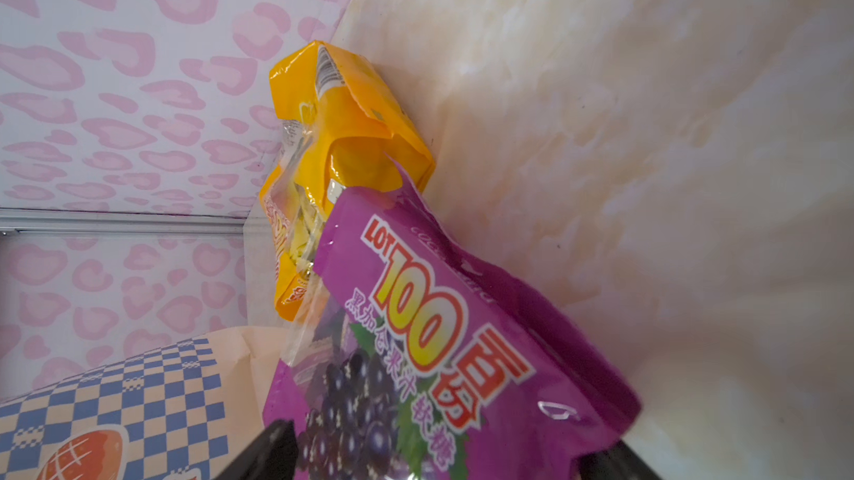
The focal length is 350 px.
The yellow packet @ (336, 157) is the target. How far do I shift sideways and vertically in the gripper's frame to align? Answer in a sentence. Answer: It's 4.7 centimetres left and 4.2 centimetres up in the gripper's frame.
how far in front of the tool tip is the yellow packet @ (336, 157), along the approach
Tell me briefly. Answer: Approximately 11.7 centimetres.
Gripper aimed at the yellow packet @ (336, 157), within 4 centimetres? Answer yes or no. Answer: no
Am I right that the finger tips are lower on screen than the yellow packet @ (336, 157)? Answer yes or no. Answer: Yes.
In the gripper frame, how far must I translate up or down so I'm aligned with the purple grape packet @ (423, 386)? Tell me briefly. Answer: 0.3 centimetres up relative to the gripper axis.
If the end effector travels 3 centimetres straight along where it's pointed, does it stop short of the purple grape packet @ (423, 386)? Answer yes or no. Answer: no
